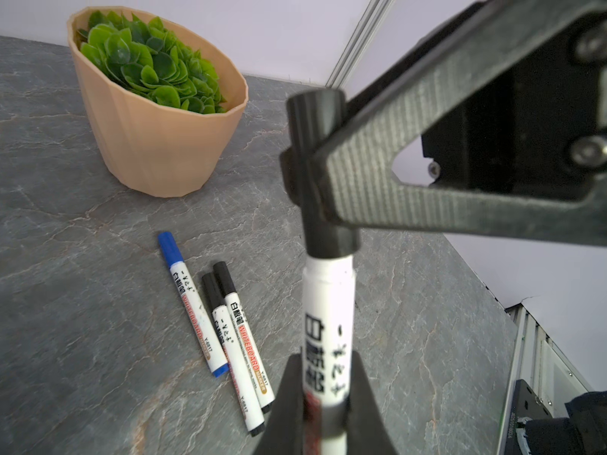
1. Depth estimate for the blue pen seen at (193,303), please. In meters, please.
roughly 0.239 metres
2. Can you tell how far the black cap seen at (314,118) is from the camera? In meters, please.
roughly 0.051 metres
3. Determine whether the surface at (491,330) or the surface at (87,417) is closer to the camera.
the surface at (87,417)
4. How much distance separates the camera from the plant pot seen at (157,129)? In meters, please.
roughly 0.211 metres
